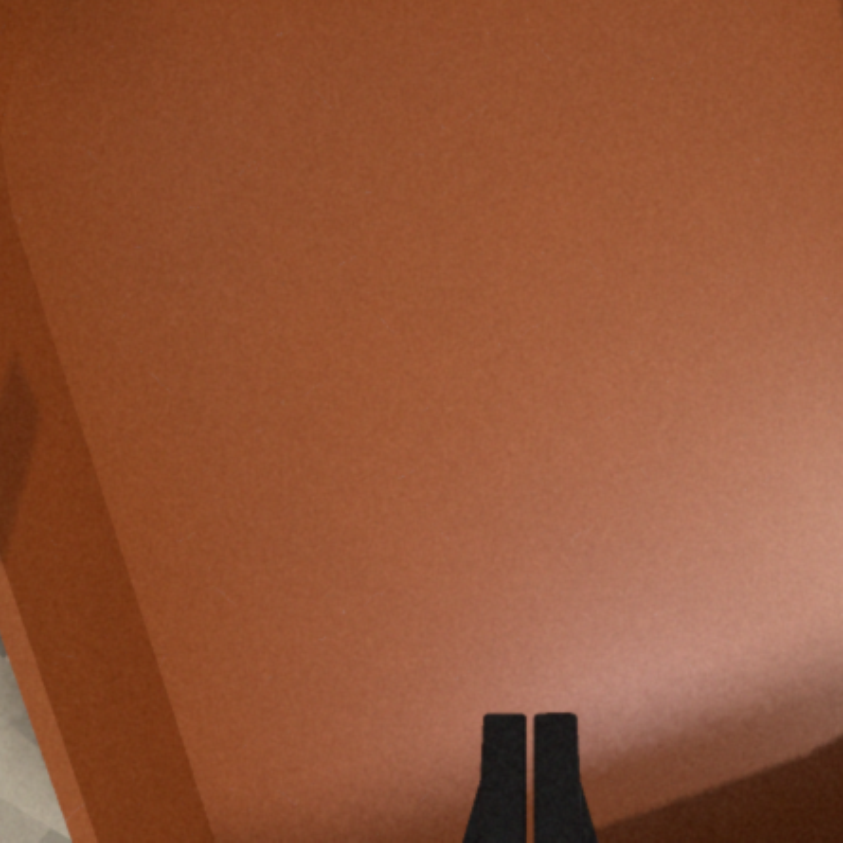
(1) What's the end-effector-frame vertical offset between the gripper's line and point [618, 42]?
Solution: Up by 2 inches
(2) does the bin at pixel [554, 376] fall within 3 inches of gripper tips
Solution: No
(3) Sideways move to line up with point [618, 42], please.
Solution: Right by 1 inch
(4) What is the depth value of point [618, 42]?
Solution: ~11 inches
